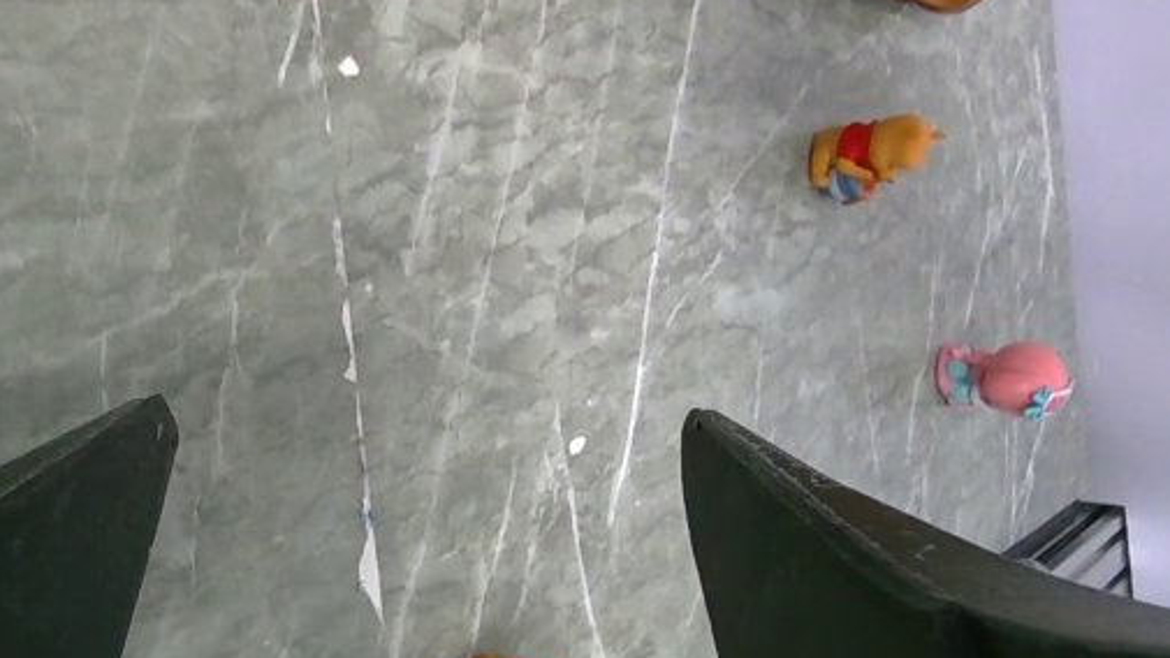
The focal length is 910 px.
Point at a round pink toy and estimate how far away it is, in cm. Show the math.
Position in the image: (1025, 381)
Edges: (1003, 348), (1003, 411)
Size in the image = 411 - 348 = 63 px
Physical size ≈ 3.2 cm
Distance = focal length * physical size / size in the image = 910 * 3.2 / 63 = 46.2 cm
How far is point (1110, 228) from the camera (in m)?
0.65
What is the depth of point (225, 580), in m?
0.23
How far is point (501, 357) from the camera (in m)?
0.28
